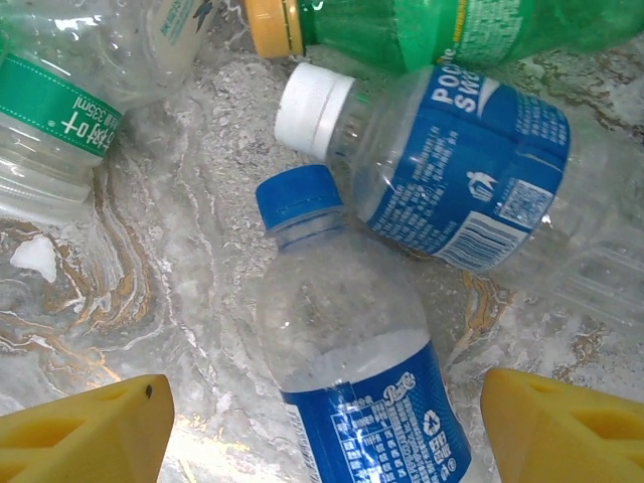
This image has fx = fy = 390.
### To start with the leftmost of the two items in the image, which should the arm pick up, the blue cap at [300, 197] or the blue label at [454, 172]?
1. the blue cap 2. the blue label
1.

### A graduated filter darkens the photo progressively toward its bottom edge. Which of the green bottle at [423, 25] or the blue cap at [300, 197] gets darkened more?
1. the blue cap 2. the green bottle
1.

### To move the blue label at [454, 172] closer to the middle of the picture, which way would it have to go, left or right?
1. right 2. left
2.

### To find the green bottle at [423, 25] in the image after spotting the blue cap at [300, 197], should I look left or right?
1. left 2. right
2.

